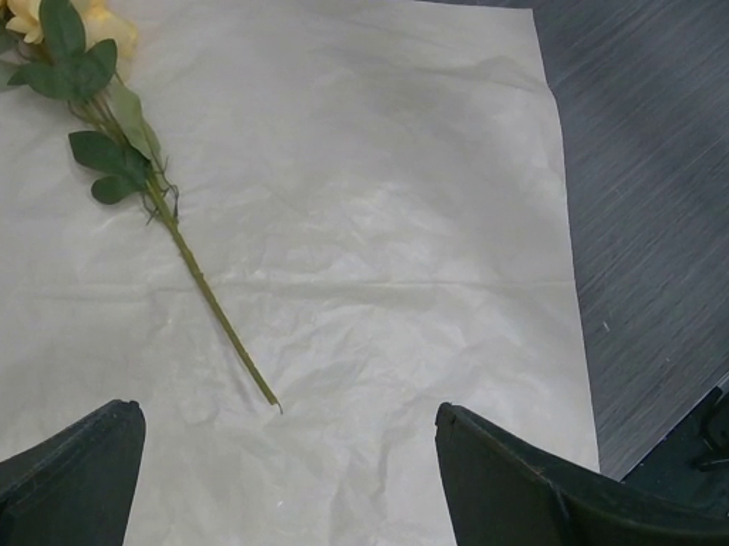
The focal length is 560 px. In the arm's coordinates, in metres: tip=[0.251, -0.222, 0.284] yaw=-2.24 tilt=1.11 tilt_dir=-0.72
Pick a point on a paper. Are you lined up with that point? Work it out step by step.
Paper: pixel (364, 150)
Spot straight below the gripper: (257, 451)
Error right in the picture ≈ 0.085 m
Error up in the picture ≈ 0.246 m
Picture right, in the arm's axes = (cos(yaw), sin(yaw)) = (cos(-2.24), sin(-2.24)) = (-0.620, -0.784)
Picture up, in the arm's axes = (-sin(yaw), cos(yaw)) = (0.784, -0.620)
Move = error right × picture right + error up × picture up = 0.085 × (-0.620, -0.784) + 0.246 × (0.784, -0.620) = (0.140, -0.219) m
Target = tip + move = (0.251, -0.222) + (0.140, -0.219) = (0.391, -0.441) m
Distance to move = √(0.140² + (-0.219)²) = 0.260 m
Lined up (within 0.02 m)? 0.260 ≥ 0.02, so no
